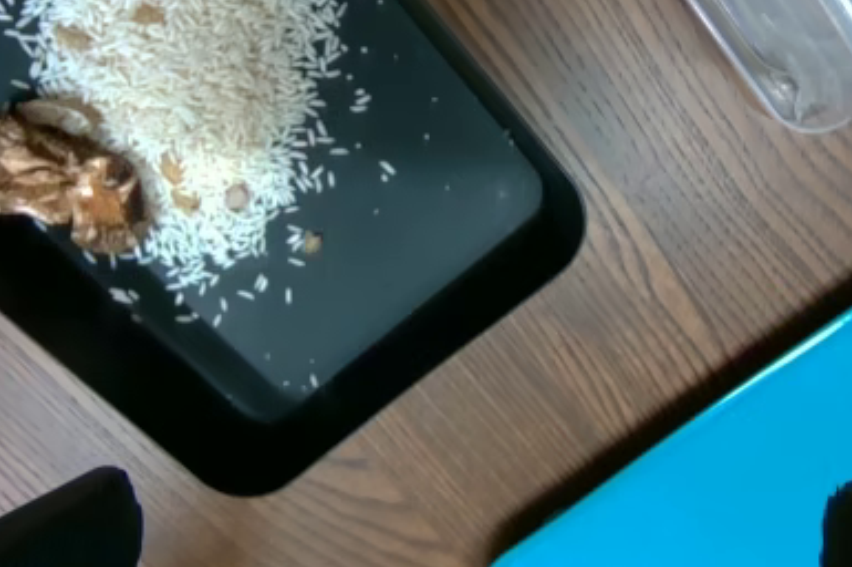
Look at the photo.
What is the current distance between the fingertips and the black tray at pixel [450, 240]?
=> 20.5 cm
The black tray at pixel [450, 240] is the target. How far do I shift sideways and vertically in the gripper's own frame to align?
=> left 1.5 cm, down 5.2 cm
